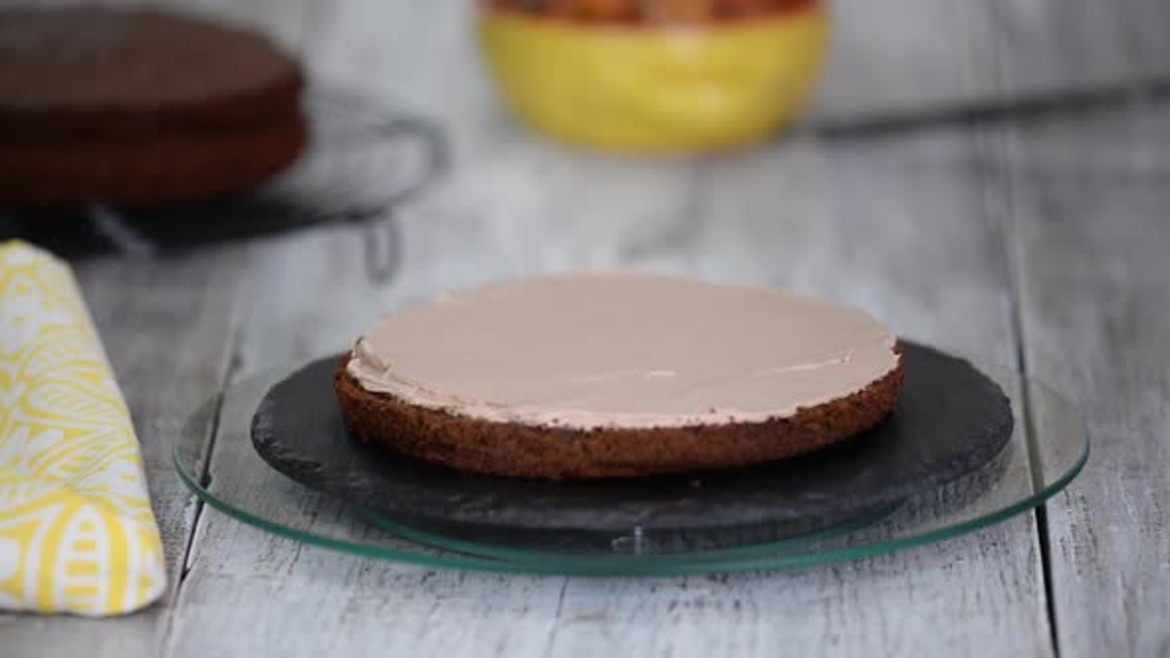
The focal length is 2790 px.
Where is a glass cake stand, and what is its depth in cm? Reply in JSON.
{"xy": [627, 548], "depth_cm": 95.5}
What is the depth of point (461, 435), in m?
0.97
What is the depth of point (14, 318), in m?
1.12
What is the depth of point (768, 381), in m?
0.99
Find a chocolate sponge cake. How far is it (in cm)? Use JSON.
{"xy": [617, 377], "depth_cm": 99.3}
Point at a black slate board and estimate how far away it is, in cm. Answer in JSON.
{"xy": [734, 498], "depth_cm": 94.4}
